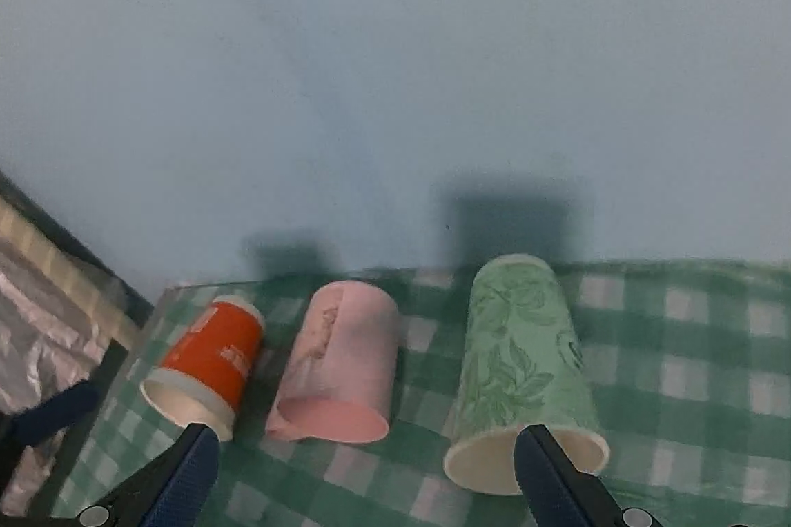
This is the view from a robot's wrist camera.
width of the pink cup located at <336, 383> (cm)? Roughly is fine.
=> 7 centimeters
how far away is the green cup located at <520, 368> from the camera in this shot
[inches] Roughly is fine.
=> 7 inches
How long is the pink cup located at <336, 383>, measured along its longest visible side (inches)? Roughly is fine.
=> 4 inches
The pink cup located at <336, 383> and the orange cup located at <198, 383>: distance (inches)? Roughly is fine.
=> 5 inches
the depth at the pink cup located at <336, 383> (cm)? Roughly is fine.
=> 24 centimeters
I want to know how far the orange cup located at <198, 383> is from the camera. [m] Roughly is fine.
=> 0.30 meters
